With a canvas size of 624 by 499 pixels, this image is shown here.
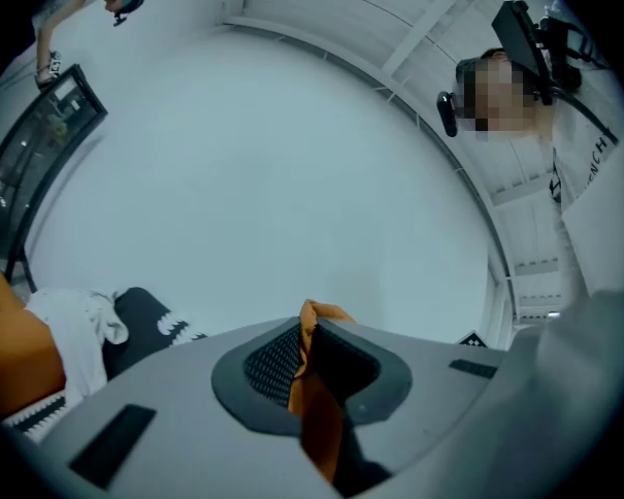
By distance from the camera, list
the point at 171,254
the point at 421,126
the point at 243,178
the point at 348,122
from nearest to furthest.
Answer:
the point at 171,254 → the point at 243,178 → the point at 348,122 → the point at 421,126

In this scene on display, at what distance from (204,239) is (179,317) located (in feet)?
0.84

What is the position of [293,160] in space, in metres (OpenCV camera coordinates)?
(-0.077, -0.378, 0.596)

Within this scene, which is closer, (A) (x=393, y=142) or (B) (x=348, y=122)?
(B) (x=348, y=122)

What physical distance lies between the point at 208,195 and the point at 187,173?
0.14 meters

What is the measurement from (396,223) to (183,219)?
0.93 metres

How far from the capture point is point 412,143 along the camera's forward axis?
38.17 inches

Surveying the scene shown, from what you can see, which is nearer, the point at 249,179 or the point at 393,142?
the point at 249,179

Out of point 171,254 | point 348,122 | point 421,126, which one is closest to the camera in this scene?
point 171,254

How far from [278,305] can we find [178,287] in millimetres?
327

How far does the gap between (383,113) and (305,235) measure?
1233 mm

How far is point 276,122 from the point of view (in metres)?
0.60

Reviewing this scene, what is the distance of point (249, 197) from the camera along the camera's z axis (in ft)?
1.68

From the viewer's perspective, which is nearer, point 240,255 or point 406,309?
point 240,255

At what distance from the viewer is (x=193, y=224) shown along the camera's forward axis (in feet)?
1.42

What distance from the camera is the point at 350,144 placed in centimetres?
72.7

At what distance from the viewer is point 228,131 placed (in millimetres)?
515

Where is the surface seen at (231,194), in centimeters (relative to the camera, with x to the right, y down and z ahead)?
(-28.4, -19.4, 49.0)

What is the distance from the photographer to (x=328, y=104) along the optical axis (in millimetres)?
741

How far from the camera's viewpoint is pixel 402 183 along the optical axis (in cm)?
82.2

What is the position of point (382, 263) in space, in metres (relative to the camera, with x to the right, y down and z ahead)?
(0.316, 0.064, 0.670)

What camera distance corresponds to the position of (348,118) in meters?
0.77

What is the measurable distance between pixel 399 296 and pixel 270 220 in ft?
2.21
